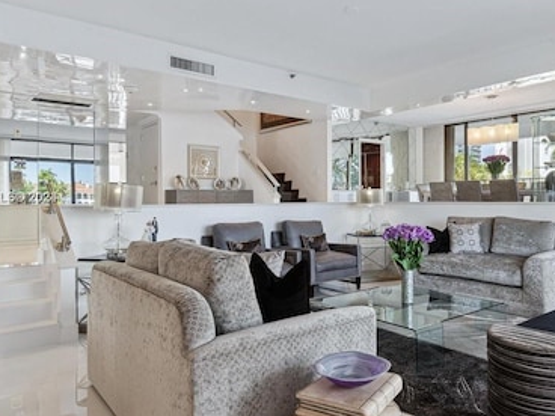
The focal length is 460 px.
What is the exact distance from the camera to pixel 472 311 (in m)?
3.06

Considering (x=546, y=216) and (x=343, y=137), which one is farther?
(x=343, y=137)

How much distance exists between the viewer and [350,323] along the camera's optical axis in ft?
7.00

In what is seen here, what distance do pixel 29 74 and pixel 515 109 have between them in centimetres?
749

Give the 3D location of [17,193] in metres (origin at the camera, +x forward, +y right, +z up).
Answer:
(8.56, -4.33, 0.25)

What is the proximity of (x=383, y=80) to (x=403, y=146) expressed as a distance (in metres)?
3.55

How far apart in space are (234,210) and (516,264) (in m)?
3.69

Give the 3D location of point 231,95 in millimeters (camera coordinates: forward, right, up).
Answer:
(6231, -575, 1500)

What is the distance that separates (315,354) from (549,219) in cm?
403

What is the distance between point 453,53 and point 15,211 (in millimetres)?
7411

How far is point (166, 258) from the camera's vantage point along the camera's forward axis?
2.35m

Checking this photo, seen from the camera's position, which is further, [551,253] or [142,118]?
[142,118]

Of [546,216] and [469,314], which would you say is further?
[546,216]

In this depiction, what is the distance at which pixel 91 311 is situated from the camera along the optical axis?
3.08m

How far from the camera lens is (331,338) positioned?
2068 mm

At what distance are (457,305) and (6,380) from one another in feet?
10.4

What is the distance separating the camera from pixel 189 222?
19.9 ft

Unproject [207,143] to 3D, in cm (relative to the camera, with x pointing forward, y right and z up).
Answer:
(981, -139, 134)

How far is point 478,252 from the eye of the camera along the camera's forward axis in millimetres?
4876

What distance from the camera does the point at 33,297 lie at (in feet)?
15.3

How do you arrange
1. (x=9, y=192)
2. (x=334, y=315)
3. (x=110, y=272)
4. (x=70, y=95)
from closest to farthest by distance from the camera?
(x=334, y=315)
(x=110, y=272)
(x=70, y=95)
(x=9, y=192)

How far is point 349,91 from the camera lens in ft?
22.8

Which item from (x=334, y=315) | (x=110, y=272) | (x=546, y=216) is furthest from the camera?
(x=546, y=216)
